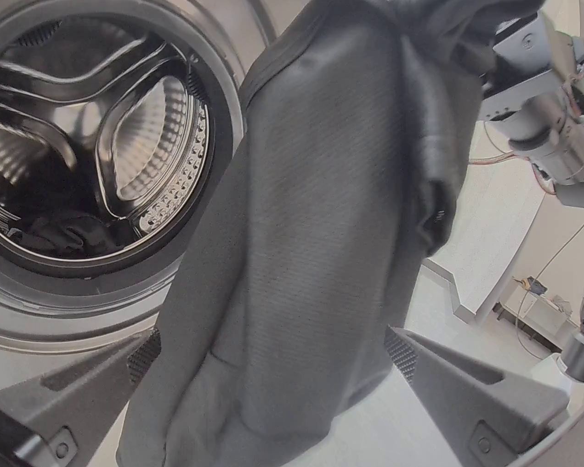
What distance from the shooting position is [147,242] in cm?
30.5

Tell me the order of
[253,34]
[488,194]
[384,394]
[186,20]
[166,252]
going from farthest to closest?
1. [488,194]
2. [384,394]
3. [166,252]
4. [253,34]
5. [186,20]

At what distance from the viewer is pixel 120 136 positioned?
1.222 feet

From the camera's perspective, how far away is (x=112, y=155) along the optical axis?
1.238 ft

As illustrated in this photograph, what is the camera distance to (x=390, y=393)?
2.261 feet

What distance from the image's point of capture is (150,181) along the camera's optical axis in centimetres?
48.5

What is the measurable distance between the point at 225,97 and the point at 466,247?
102.78 inches

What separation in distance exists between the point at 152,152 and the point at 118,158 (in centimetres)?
8.3

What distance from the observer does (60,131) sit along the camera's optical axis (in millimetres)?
273

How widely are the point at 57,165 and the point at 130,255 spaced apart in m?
0.250

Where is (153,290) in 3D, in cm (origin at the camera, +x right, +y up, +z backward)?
(-17.9, -7.8, -28.0)

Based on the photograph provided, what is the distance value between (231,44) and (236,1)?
0.141ft

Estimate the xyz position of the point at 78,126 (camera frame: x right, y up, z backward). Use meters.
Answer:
(-0.373, 0.182, -0.295)

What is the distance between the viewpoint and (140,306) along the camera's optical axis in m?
0.275

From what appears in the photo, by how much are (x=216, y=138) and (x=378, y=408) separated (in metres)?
0.813

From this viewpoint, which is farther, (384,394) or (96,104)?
(384,394)

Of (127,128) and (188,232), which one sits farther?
(127,128)

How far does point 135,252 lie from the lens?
0.293m

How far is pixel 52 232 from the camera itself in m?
0.216

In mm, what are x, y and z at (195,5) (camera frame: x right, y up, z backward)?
(-78, 192, -138)

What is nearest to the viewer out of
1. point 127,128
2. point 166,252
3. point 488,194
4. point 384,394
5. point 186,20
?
point 186,20

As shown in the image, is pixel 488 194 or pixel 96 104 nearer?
pixel 96 104

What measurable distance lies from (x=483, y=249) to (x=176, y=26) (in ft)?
7.598
